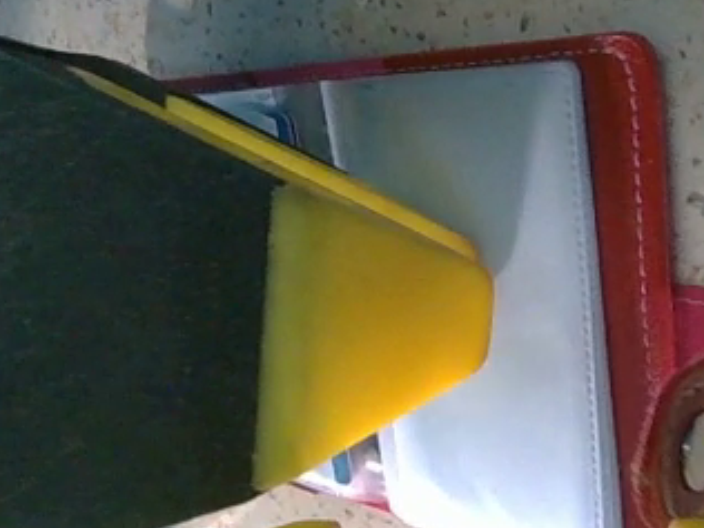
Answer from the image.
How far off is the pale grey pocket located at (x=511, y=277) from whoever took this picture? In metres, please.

0.152m

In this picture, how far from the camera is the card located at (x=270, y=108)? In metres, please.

0.196m

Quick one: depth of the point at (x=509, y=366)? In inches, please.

6.2in

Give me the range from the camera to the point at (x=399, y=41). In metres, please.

0.169m

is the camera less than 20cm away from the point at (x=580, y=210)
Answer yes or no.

Yes

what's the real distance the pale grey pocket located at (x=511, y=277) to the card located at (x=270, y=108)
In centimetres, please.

7.3cm

